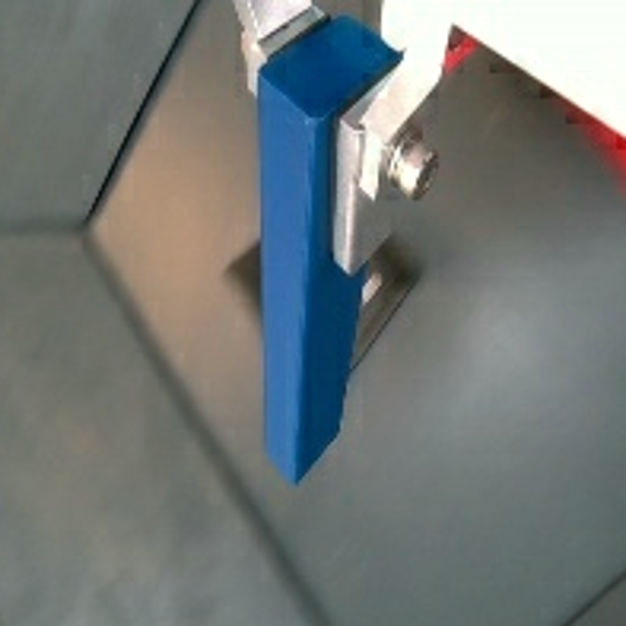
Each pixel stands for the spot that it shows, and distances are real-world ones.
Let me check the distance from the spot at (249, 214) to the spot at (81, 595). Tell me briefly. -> Close to 11.2 inches.
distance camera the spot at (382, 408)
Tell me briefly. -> Around 16.2 inches.
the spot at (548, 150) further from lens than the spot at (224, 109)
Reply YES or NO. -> NO.
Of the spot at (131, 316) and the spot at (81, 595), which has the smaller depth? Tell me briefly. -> the spot at (81, 595)
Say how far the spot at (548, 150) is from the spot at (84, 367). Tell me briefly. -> ~17.0 inches
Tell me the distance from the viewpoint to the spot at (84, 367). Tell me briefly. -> 19.0 inches or so.
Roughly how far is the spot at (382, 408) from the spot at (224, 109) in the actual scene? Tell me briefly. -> Approximately 9.8 inches.
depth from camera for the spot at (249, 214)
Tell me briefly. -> About 17.8 inches.
